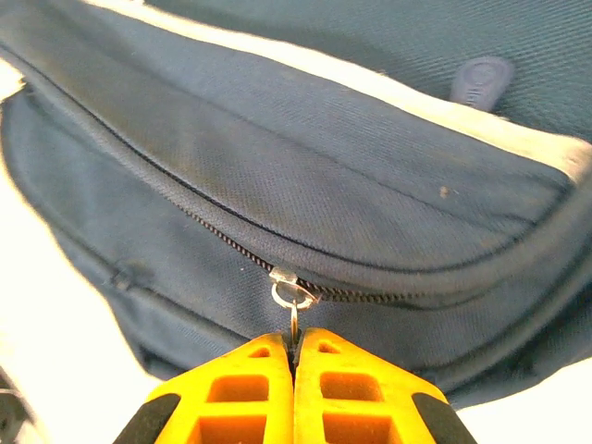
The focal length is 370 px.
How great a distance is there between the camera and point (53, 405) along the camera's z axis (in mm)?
320

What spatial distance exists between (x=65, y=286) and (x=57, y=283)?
1.1cm

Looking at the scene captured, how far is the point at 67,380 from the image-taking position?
315 mm

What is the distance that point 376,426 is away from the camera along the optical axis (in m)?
0.059

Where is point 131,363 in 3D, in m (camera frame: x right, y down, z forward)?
(-0.128, 0.114, 0.287)

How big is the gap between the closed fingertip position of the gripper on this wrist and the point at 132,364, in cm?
24.5

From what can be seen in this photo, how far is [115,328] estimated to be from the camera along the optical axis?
0.978 ft

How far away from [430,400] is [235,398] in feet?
0.123

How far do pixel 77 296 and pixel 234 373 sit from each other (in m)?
0.313

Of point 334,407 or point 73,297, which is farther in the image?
point 73,297

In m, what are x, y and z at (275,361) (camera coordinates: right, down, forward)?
(-0.004, 0.029, 0.074)

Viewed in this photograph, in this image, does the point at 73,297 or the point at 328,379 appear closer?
the point at 328,379

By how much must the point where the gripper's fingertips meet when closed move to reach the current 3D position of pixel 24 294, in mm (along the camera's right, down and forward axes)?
(-267, 40, 263)

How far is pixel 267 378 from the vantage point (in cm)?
7.0

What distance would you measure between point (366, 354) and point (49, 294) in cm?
36.2

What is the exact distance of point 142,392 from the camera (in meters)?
0.278

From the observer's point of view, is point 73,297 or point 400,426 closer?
point 400,426

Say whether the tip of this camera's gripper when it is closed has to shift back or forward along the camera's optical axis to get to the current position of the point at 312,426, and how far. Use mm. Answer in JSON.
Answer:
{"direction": "back", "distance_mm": 40}

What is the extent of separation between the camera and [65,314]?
0.327 meters

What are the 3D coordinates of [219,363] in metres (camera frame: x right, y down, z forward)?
(-0.015, 0.029, 0.074)

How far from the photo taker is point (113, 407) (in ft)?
0.949

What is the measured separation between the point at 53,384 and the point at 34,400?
0.097 ft

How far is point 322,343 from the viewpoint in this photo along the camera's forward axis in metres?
0.083
